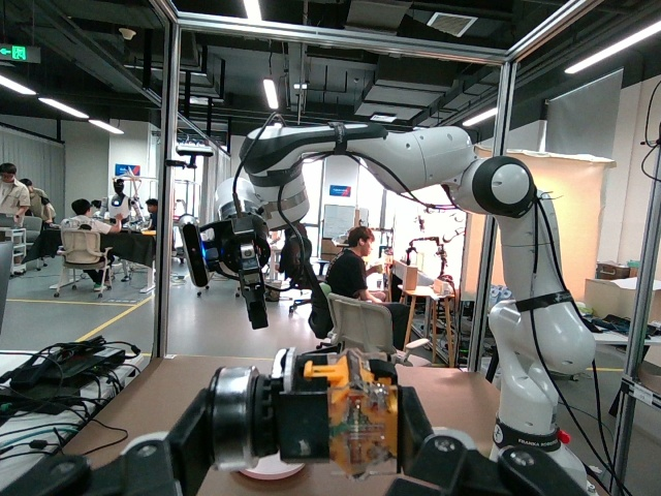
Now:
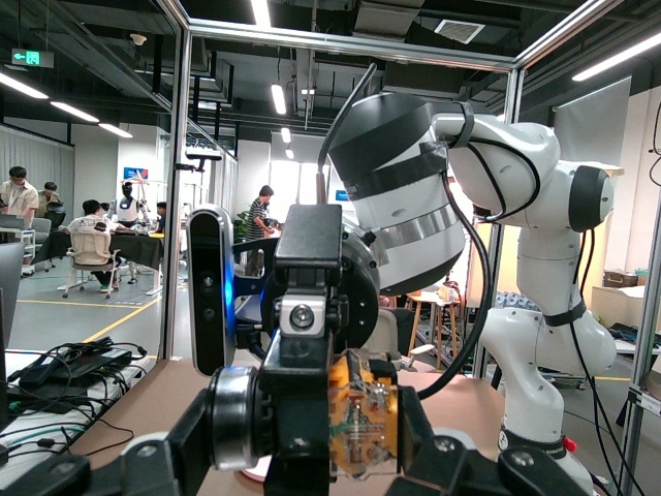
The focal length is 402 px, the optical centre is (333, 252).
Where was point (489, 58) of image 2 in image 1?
[481, 51]
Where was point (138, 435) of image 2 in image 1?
[136, 435]
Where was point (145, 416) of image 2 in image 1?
[139, 416]
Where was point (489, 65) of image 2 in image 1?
[481, 58]
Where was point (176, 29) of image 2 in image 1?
[164, 23]
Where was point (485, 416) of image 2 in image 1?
[480, 410]
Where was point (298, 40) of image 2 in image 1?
[290, 34]
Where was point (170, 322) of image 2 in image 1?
[164, 321]
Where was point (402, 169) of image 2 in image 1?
moved
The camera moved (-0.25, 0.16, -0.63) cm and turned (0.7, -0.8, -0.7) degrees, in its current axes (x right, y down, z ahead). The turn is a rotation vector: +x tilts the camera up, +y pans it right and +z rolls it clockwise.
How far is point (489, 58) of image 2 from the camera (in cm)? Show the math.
Same point in image 1: (481, 51)
Lens distortion: small
Corrected for the turn = (481, 51) rotated by (-0.7, 0.8, 0.7) degrees = (489, 58)
Parallax in x = 489 − 489 = 0 px, too small to triangulate
Depth by eye ≈ 147.1 cm
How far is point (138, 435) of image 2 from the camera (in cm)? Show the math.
Same point in image 1: (136, 435)
Lens distortion: small
Corrected for the turn = (136, 435) rotated by (-0.7, 0.8, 0.7) degrees = (140, 437)
Parallax in x = 140 − 138 = 2 px, too small to triangulate
Depth by eye ≈ 96.0 cm
